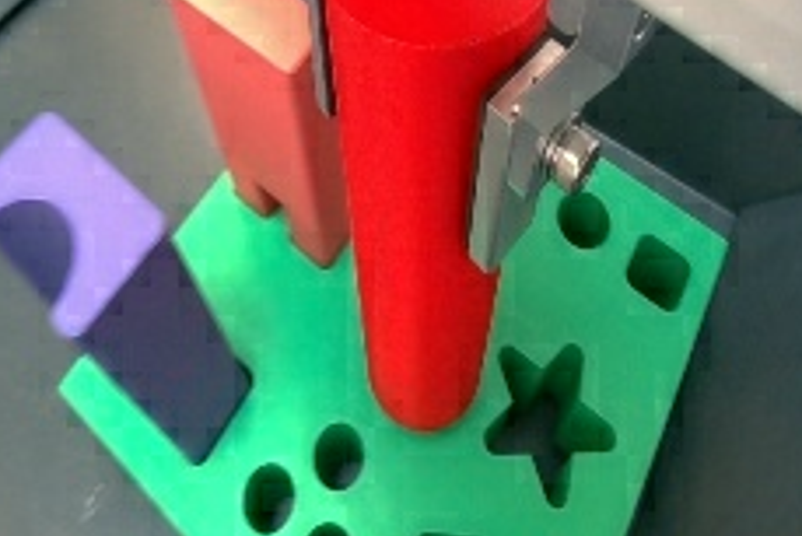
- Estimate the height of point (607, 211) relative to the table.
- It's 48mm up.
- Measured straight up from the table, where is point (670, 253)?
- Its height is 45mm.
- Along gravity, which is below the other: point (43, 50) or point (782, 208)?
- Point (43, 50) is lower.
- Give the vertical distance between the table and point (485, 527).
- It's 49mm up.
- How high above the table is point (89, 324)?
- It's 149mm up.
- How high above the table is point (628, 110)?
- Its height is 20mm.
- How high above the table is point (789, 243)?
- It's 28mm up.
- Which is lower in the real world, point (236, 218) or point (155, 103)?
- It's point (155, 103).
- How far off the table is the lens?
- The camera is at 283mm.
